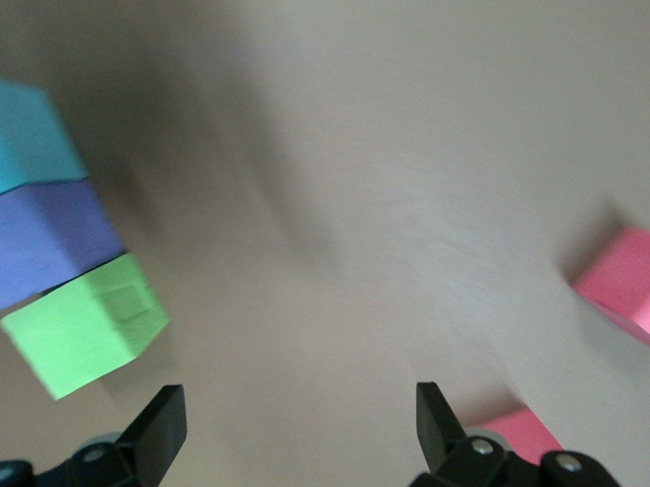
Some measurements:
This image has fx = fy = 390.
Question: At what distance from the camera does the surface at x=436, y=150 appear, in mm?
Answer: 272mm

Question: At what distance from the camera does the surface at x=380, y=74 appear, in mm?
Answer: 261mm

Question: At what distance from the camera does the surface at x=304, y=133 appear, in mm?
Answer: 268mm

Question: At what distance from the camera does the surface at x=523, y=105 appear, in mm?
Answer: 267mm

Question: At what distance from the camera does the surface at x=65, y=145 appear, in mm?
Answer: 267mm

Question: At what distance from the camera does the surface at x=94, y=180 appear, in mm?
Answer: 273mm

